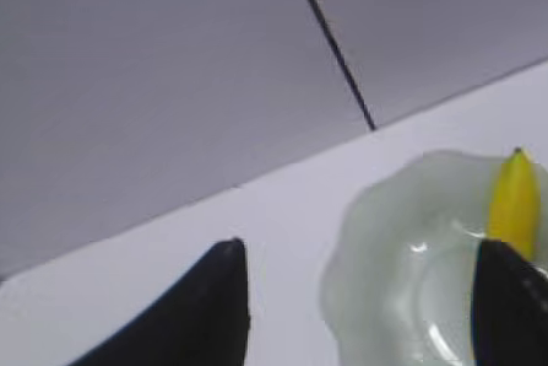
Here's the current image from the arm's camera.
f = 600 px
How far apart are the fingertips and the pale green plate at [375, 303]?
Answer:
Something like 0.366 metres.
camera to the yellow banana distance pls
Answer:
That's 0.413 metres.
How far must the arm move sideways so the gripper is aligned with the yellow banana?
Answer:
Approximately 0.112 metres to the right.
